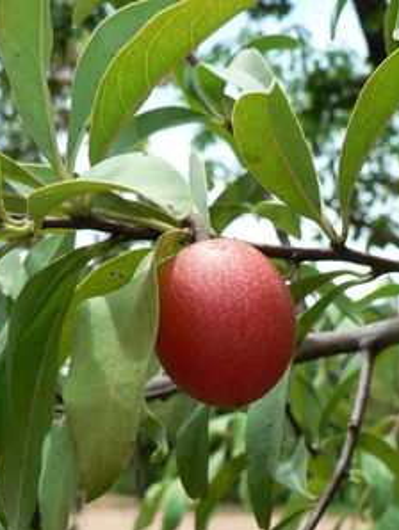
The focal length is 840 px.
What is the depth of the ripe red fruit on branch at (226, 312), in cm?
16.6
